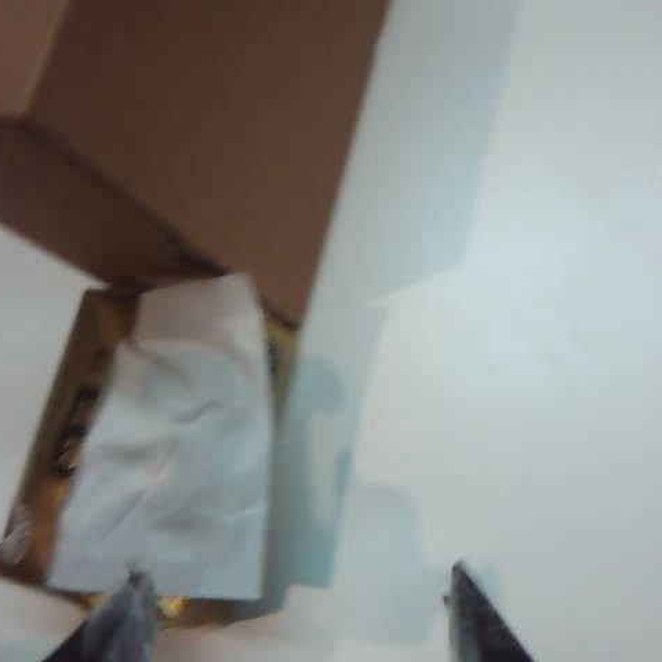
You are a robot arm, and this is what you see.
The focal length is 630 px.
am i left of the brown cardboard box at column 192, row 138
Nope.
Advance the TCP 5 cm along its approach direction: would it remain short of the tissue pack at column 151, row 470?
Yep.
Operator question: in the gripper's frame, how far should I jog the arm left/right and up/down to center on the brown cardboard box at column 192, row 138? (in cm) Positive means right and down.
[-6, -2]
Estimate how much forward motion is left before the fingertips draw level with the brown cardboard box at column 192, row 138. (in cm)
17
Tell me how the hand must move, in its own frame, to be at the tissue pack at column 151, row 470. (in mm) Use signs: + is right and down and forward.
[-81, 103, 126]
